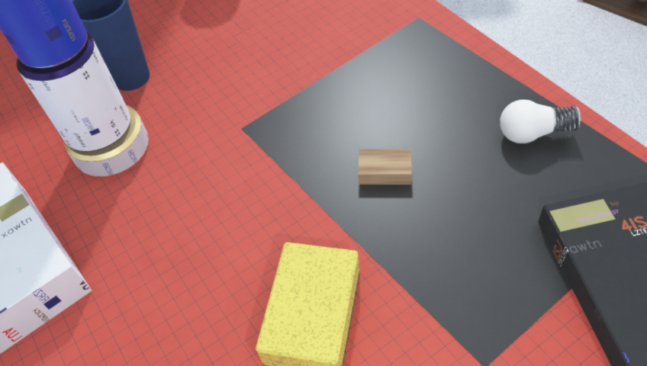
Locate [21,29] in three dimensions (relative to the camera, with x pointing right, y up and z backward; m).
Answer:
(-0.258, 0.132, -0.524)

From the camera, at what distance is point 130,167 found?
2.197 feet

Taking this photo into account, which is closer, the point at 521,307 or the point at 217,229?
the point at 521,307

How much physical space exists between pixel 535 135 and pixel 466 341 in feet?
0.748

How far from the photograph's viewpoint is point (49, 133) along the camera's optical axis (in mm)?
719

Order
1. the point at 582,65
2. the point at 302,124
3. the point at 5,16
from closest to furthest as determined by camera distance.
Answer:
the point at 5,16 < the point at 302,124 < the point at 582,65

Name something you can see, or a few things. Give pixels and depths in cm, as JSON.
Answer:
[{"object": "bulb", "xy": [536, 120], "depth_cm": 61.2}, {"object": "sponge", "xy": [310, 307], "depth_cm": 51.2}, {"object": "block", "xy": [384, 166], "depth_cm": 62.0}, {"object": "cup", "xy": [115, 40], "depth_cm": 68.4}]

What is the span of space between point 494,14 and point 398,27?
58.55 inches

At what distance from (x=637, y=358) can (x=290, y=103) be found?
1.422 ft

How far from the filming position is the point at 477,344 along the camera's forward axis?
1.702ft

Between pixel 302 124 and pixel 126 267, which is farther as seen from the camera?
pixel 302 124

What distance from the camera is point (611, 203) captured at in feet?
1.828

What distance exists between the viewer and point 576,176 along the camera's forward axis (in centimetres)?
61.3

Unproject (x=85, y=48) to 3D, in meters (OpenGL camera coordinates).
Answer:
(-0.224, 0.127, -0.577)

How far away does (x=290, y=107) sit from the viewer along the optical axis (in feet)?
2.319

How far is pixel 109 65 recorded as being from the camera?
713 mm

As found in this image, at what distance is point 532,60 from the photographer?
1970 millimetres

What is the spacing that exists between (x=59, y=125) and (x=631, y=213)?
21.69 inches
